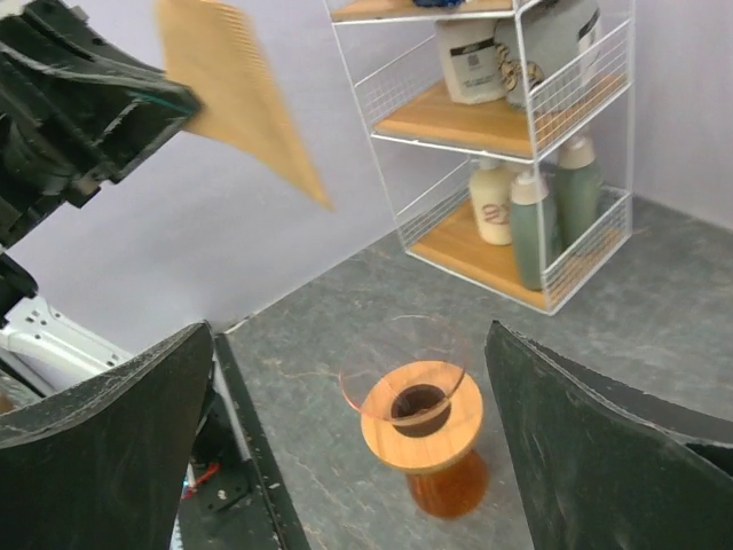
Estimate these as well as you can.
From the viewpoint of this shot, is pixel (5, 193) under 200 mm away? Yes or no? no
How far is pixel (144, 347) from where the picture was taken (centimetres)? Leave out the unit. 92.3
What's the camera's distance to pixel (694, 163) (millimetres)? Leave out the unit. 707
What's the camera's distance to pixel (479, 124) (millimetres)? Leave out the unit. 636
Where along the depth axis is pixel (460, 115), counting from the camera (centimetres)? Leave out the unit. 67.4
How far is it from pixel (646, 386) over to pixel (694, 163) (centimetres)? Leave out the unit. 34.8
